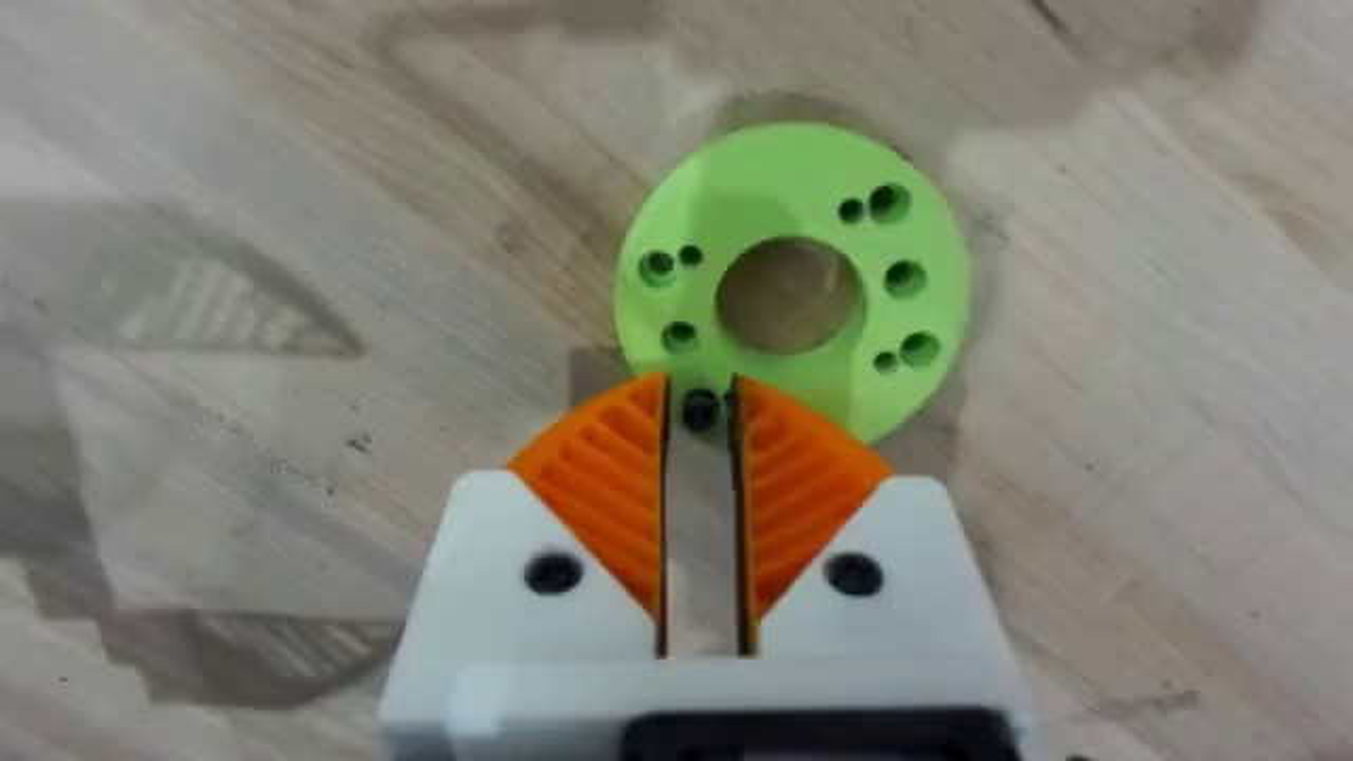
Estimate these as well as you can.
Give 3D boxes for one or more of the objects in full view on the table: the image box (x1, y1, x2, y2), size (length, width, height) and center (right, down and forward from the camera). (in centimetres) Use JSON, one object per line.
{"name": "green plastic ring", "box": [615, 123, 970, 442], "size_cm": [8.5, 6.2, 4.7], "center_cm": [3.2, -2.6, 18.3]}

